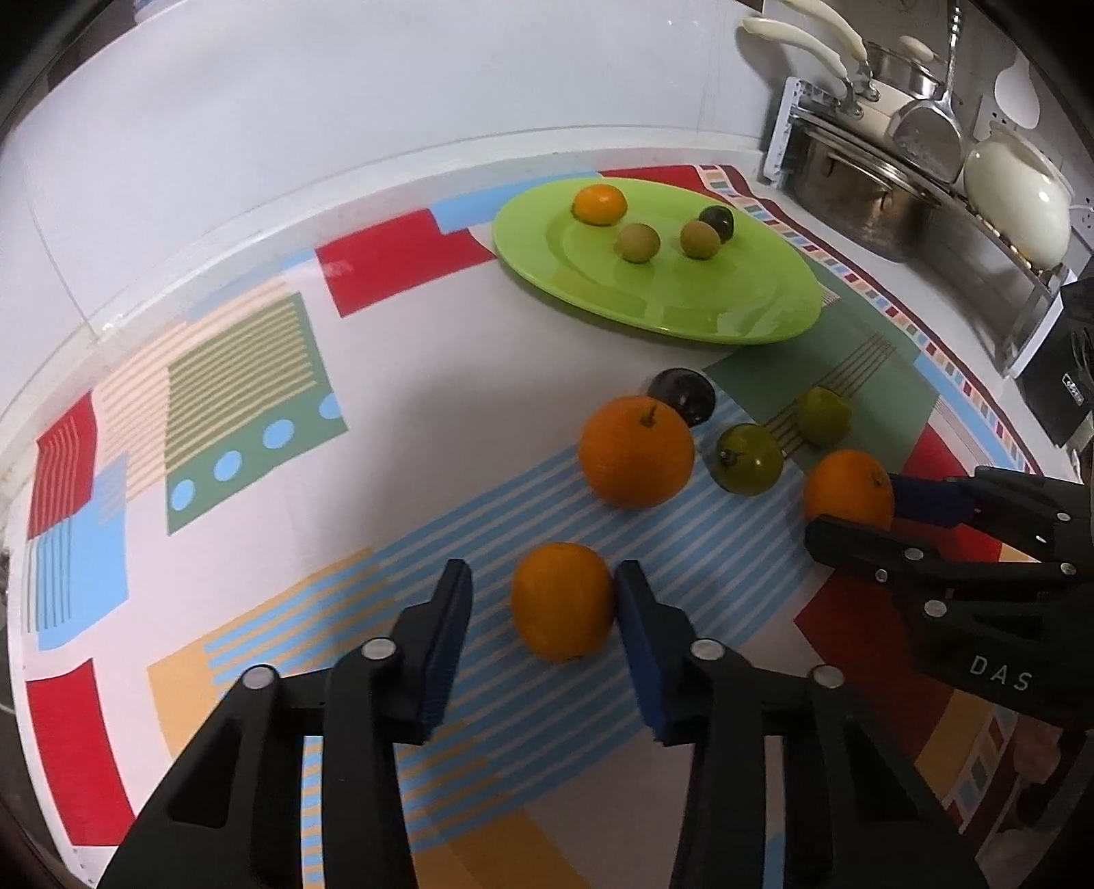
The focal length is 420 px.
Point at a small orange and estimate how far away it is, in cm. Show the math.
Pixel: (636, 448)
Edge pixels: (610, 400), (661, 502)
Apparent size = √((661 − 610)² + (502 − 400)²) = 114 px
Real size ≈ 3.8 cm
Distance from the camera = focal length × real size / apparent size = 420 × 3.8 / 114 = 14.0 cm
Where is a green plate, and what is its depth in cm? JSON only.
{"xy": [757, 291], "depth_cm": 22.6}
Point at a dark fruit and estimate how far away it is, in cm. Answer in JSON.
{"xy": [685, 390], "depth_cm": 15.5}
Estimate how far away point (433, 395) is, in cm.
17.9
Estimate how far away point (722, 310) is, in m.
0.209
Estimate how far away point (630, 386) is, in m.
0.185
